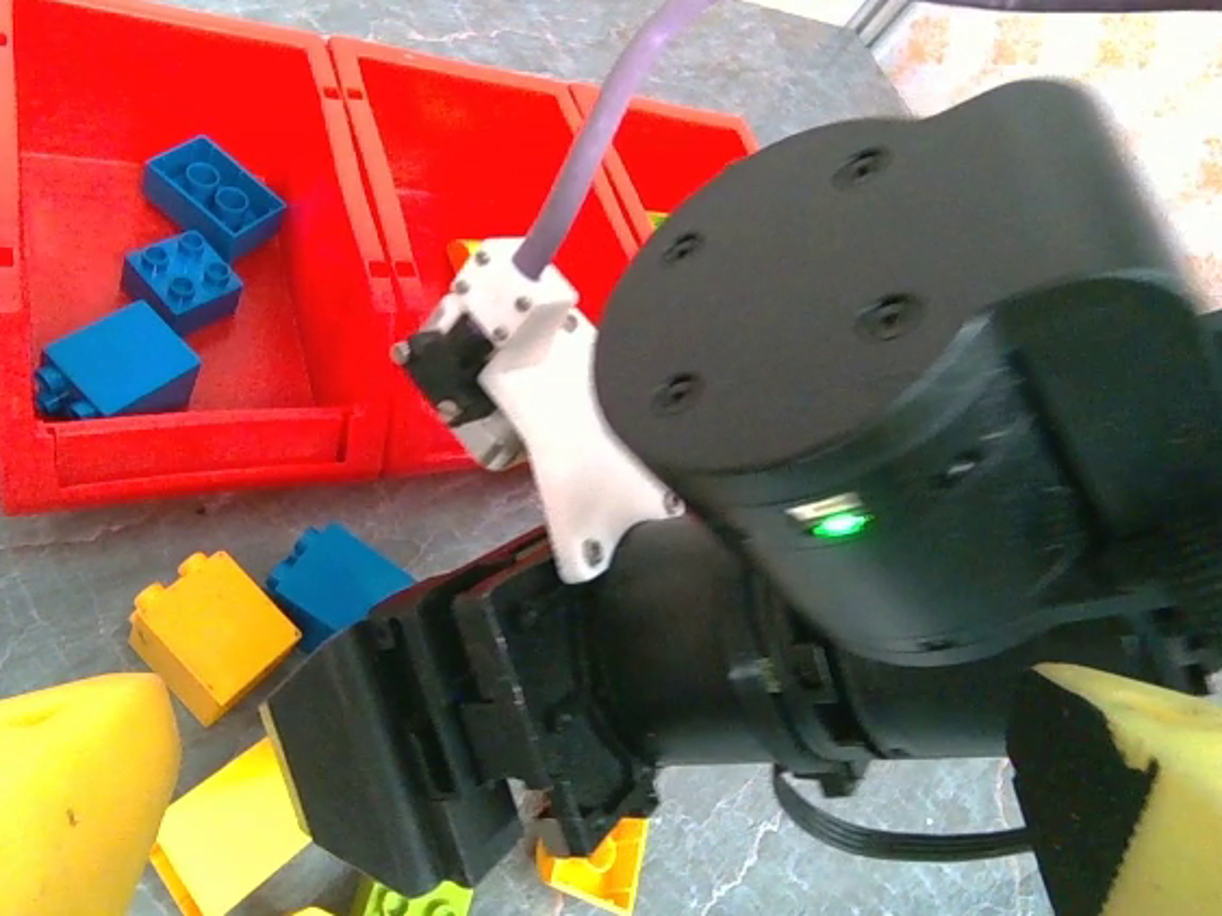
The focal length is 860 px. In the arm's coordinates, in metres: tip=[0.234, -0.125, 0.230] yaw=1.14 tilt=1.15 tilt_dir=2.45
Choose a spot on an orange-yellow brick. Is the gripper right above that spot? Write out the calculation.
Orange-yellow brick: pixel (207, 632)
Where the gripper would land: (238, 889)
Offset right in the picture ≈ -0.025 m
Offset up in the picture ≈ 0.067 m
Picture right, in the arm's axes = (cos(yaw), sin(yaw)) = (cos(1.14), sin(1.14)) = (0.418, 0.909)
Picture up, in the arm's axes = (-sin(yaw), cos(yaw)) = (-0.909, 0.418)
Move = offset right × picture right + offset up × picture up = -0.025 × (0.418, 0.909) + 0.067 × (-0.909, 0.418) = (-0.071, 0.005) m
Goal = tip + move = (0.234, -0.125) + (-0.071, 0.005) = (0.163, -0.120) m
Distance to move = √((-0.071)² + 0.005²) = 0.071 m
Lined up (within 0.02 m)? 0.071 ≥ 0.02, so no
